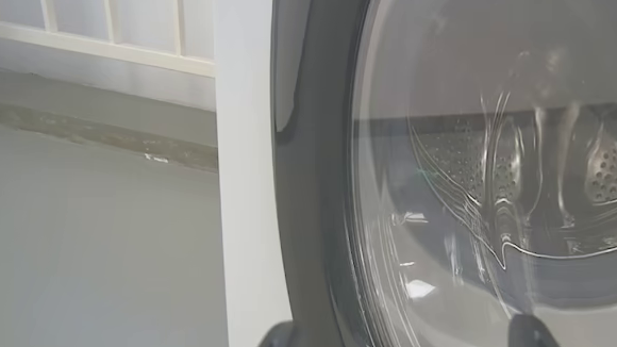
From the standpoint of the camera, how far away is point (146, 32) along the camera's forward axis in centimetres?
120.3

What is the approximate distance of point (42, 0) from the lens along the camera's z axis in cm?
125.1

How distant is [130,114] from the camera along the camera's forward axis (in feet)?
4.179

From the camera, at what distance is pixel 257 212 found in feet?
1.591

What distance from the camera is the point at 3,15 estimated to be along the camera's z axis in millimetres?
1307

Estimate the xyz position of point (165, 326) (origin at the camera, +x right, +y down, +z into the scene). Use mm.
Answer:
(-217, 236, 838)

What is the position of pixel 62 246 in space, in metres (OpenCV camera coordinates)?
(-0.432, 0.135, 1.023)

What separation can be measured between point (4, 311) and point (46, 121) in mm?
572

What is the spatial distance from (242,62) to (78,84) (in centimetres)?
106.6

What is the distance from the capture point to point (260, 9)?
0.417 m

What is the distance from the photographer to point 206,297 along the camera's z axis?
90.2 centimetres

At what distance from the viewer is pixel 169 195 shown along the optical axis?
1208 millimetres

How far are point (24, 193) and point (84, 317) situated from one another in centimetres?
44.2

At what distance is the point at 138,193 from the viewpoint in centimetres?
121.0

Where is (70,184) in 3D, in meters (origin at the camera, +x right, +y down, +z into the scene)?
(-0.494, 0.030, 1.229)
